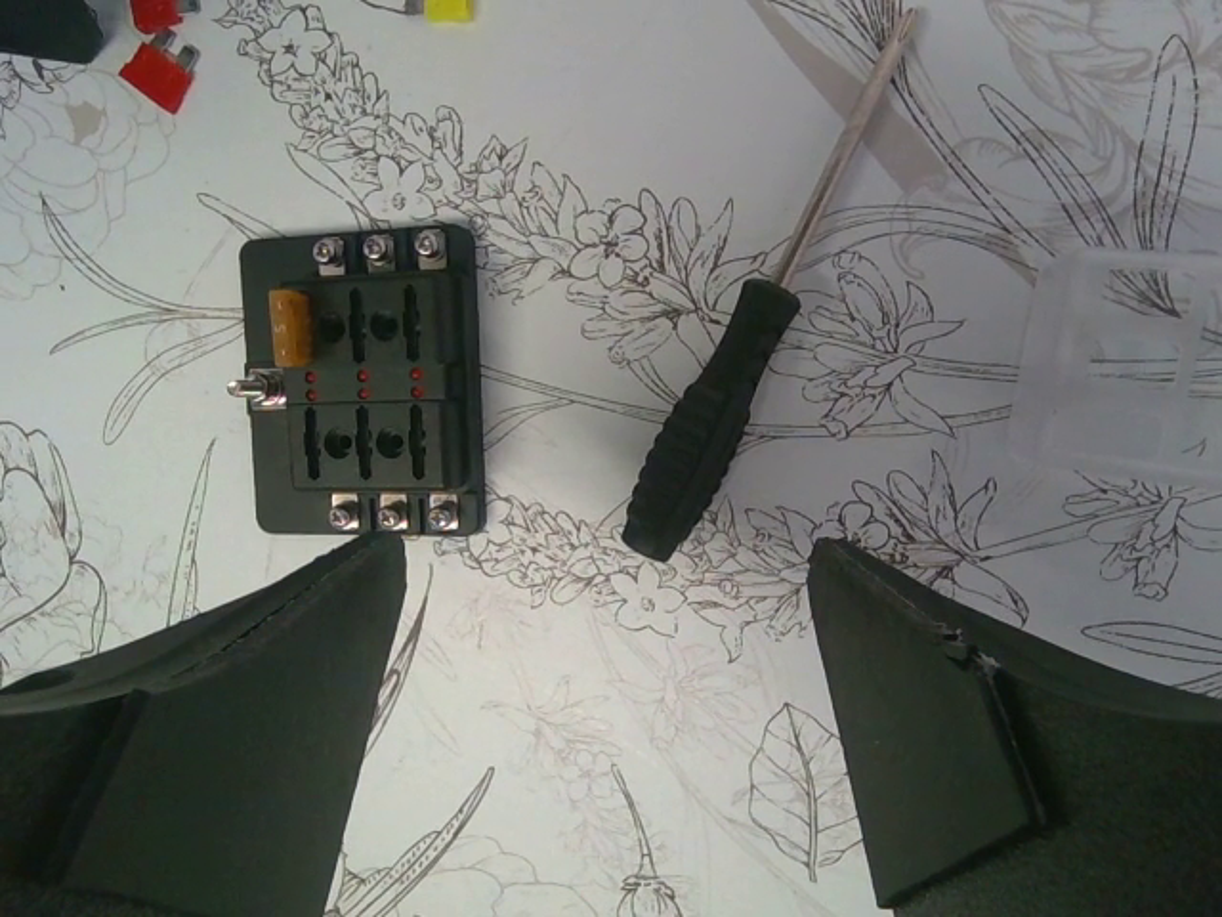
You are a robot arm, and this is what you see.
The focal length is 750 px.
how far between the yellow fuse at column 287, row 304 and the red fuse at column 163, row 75 95mm
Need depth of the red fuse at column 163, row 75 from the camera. 217mm
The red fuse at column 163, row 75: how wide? 18mm
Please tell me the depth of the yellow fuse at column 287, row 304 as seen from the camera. 186mm
